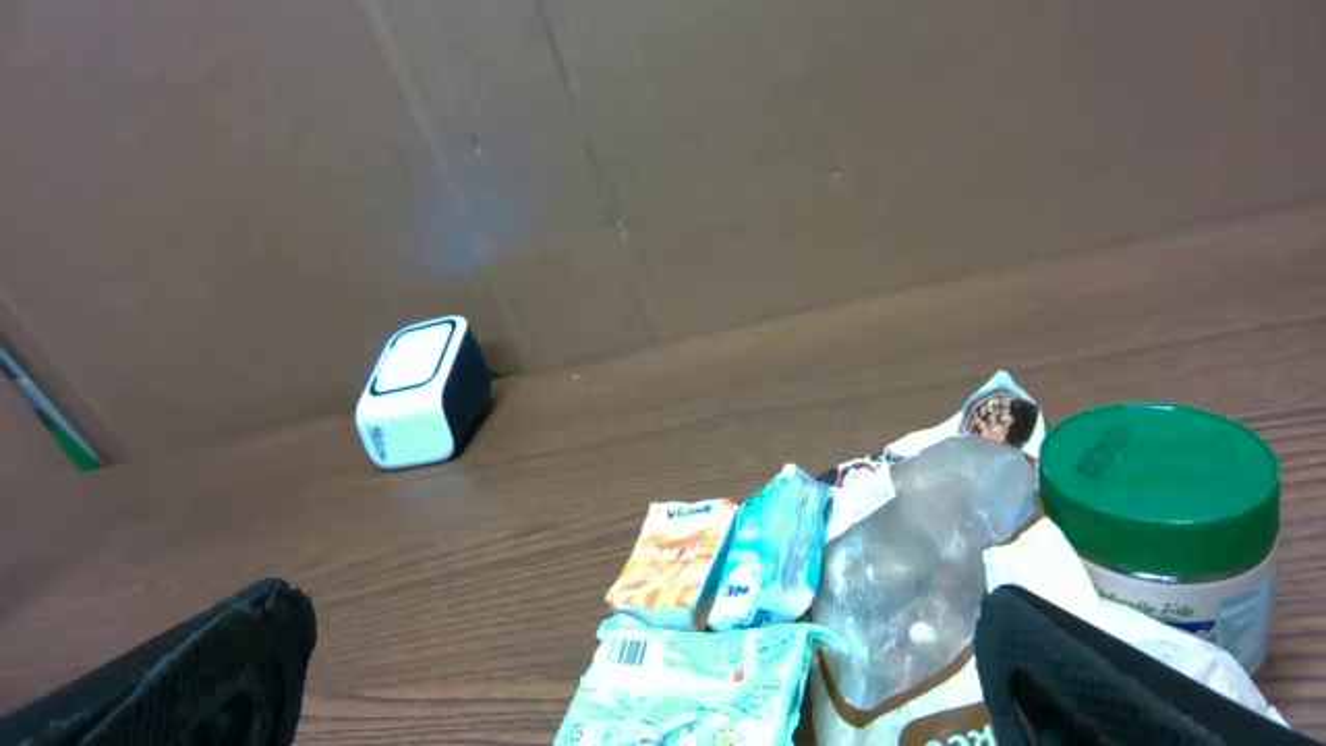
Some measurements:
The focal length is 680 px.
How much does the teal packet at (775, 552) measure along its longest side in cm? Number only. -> 7.5
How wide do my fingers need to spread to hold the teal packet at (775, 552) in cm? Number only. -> 4.5
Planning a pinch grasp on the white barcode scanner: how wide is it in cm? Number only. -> 12.2
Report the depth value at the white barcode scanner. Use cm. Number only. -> 55.2
